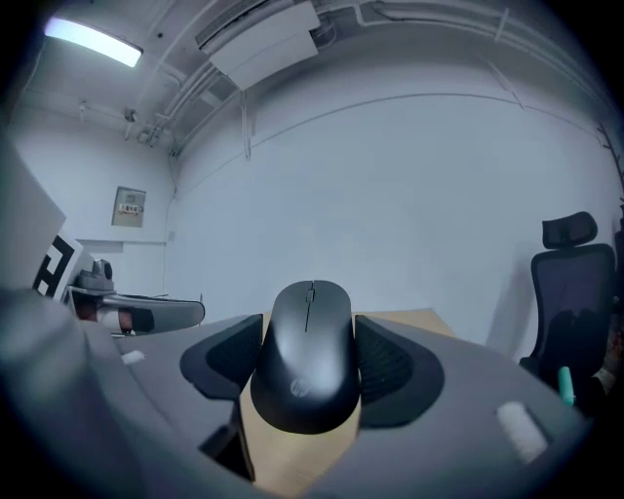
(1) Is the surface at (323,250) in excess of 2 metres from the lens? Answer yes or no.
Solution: No.
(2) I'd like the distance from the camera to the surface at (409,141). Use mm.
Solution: 645 millimetres, roughly.
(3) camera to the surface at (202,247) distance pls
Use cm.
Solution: Approximately 124.8 centimetres.
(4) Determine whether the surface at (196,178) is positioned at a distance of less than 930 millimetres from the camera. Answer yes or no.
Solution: No.
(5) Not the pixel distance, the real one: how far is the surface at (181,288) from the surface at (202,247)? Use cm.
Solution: Somewhere around 77.8 centimetres.
